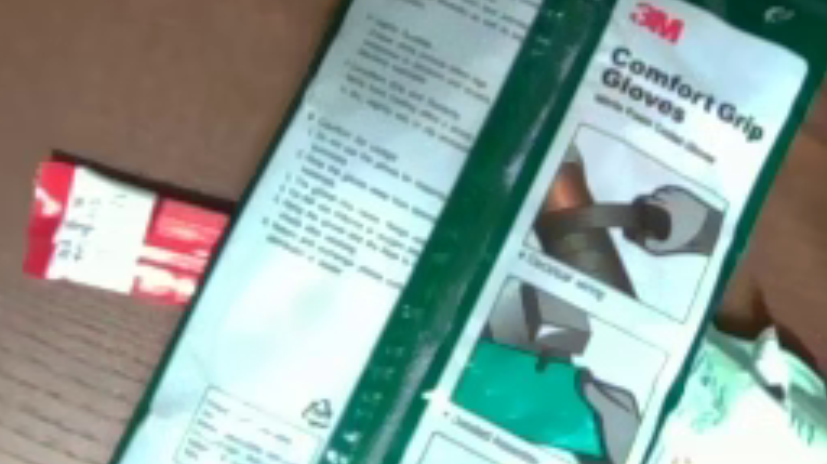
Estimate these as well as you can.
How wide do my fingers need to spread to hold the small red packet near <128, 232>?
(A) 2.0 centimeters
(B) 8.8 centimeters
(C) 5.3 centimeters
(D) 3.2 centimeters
(D)
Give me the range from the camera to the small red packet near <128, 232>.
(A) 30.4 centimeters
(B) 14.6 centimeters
(A)
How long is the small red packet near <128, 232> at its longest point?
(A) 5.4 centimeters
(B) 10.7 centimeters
(A)
